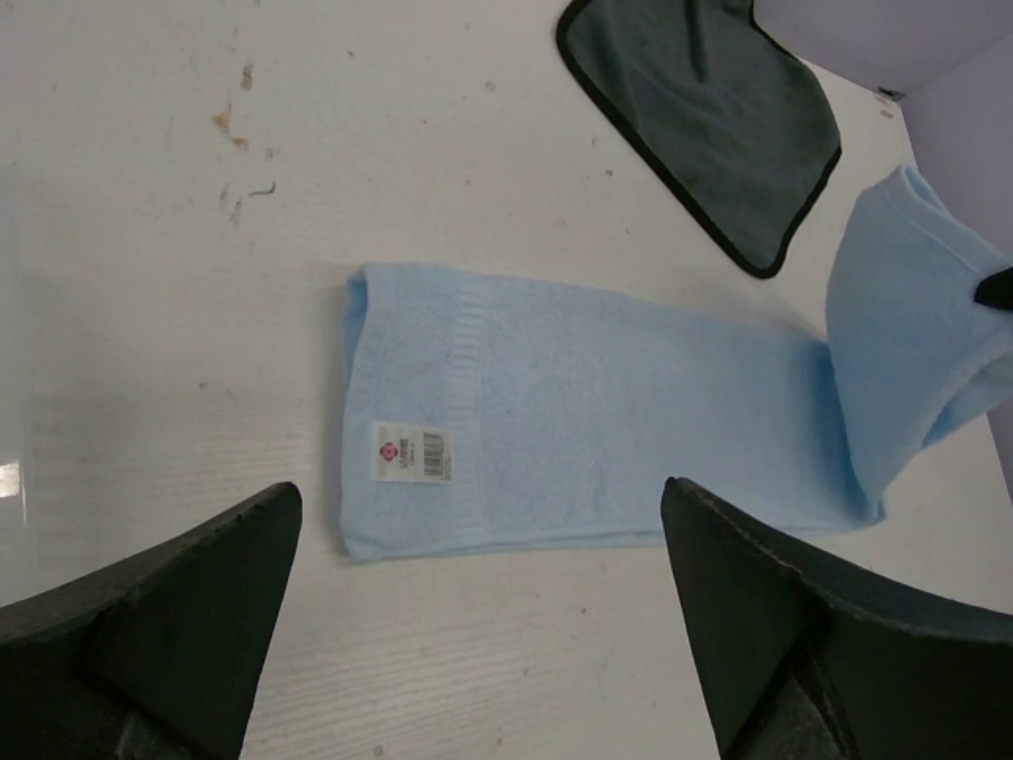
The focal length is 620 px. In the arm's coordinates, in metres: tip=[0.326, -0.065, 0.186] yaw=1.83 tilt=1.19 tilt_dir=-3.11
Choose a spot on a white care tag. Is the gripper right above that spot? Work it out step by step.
White care tag: at (409, 452)
Spot straight below the gripper: (313, 526)
Gap right in the image: about 0.046 m
Gap up in the image: about 0.041 m
Image right, in the arm's axes = (cos(yaw), sin(yaw)) = (cos(1.83), sin(1.83)) = (-0.256, 0.967)
Image up, in the arm's axes = (-sin(yaw), cos(yaw)) = (-0.967, -0.256)
Move = gap right * image right + gap up * image up = 0.046 * (-0.256, 0.967) + 0.041 * (-0.967, -0.256) = (-0.051, 0.034) m
Target = tip + move = (0.326, -0.065) + (-0.051, 0.034) = (0.275, -0.031) m
Distance to move = sqrt((-0.051)^2 + 0.034^2) = 0.061 m
Lined up (within 0.02 m)? 0.061 >= 0.02, so no
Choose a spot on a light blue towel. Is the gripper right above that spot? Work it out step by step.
Light blue towel: at (575, 396)
Spot straight below the gripper: (313, 526)
Gap right in the image: about 0.157 m
Gap up in the image: about 0.088 m
Image right, in the arm's axes = (cos(yaw), sin(yaw)) = (cos(1.83), sin(1.83)) = (-0.256, 0.967)
Image up, in the arm's axes = (-sin(yaw), cos(yaw)) = (-0.967, -0.256)
Move = gap right * image right + gap up * image up = 0.157 * (-0.256, 0.967) + 0.088 * (-0.967, -0.256) = (-0.125, 0.129) m
Target = tip + move = (0.326, -0.065) + (-0.125, 0.129) = (0.201, 0.064) m
Distance to move = sqrt((-0.125)^2 + 0.129^2) = 0.180 m
Lined up (within 0.02 m)? 0.180 >= 0.02, so no
